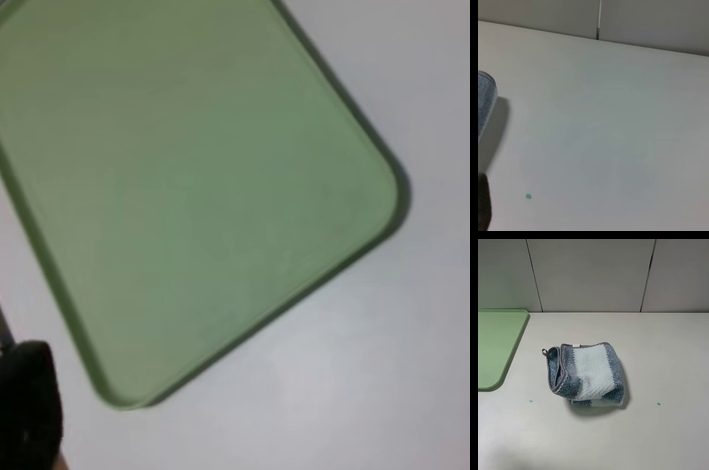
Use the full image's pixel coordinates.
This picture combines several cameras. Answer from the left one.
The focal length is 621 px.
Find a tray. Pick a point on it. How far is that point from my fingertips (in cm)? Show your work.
Where the fingertips would meet: at (310, 380), depth ≈ 12.4 cm
Tray: at (185, 173), depth ≈ 46.7 cm
Forward = object depth − fingertip depth = 46.7 − 12.4 = 34.3 cm
Right of the fingertips ≈ -8.4 cm
Down from the fingertips ≈ -7.2 cm
Straight-line distance = √(forward² + right² + down²) = √(34.3² + (-8.4)² + (-7.2)²) = 36.0 cm
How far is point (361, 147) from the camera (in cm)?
41.7
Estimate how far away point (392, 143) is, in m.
0.414
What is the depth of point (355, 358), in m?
0.402
